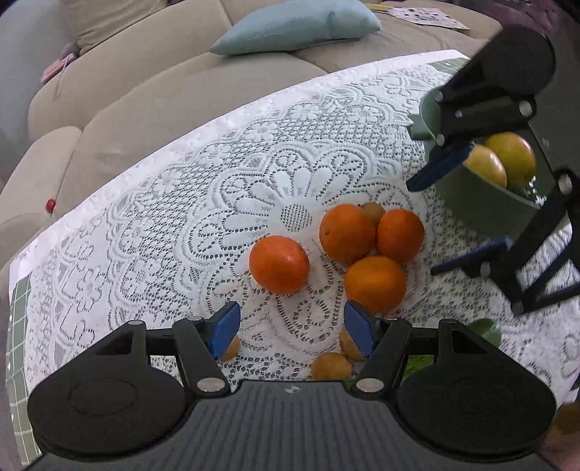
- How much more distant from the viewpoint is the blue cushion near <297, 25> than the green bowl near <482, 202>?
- 35.7 cm.
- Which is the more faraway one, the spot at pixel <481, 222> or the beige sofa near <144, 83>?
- The beige sofa near <144, 83>.
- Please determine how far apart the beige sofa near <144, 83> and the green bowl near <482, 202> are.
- 99.3 cm.
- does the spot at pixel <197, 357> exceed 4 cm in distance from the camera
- Yes.
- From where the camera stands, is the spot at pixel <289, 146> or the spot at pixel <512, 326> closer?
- The spot at pixel <512, 326>.
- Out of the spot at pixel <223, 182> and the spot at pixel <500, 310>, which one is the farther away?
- The spot at pixel <223, 182>.
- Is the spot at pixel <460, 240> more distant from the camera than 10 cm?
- Yes.
